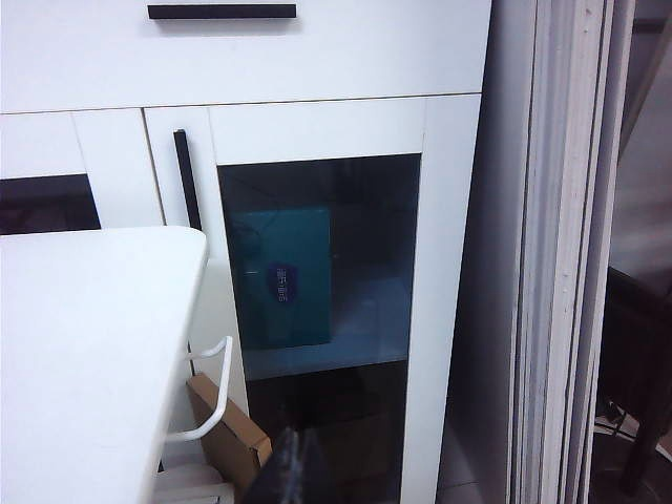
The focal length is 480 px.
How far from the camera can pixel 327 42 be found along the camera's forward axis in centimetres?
53.6

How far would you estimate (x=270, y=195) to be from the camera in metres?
0.612

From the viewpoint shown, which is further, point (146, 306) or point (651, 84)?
point (651, 84)

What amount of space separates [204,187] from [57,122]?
16.7 cm

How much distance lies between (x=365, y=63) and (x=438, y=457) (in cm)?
68.5

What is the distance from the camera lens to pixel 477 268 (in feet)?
2.341

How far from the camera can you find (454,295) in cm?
72.0

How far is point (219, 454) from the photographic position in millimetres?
609

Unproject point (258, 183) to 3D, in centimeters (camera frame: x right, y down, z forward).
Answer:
(-10.5, -8.4, 60.1)

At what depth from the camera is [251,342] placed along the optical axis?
71.5 centimetres

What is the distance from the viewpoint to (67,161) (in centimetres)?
54.3

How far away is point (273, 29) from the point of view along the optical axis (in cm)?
52.1

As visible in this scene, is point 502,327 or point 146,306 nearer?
point 146,306

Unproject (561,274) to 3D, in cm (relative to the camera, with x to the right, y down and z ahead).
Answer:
(25.8, 2.9, 56.4)

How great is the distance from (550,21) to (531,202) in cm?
19.2

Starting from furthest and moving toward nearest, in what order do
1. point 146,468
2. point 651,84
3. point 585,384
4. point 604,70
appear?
point 651,84, point 585,384, point 604,70, point 146,468

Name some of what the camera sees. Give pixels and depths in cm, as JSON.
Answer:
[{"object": "teal box", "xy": [282, 275], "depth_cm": 67.1}]

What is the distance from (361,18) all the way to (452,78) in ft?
0.428
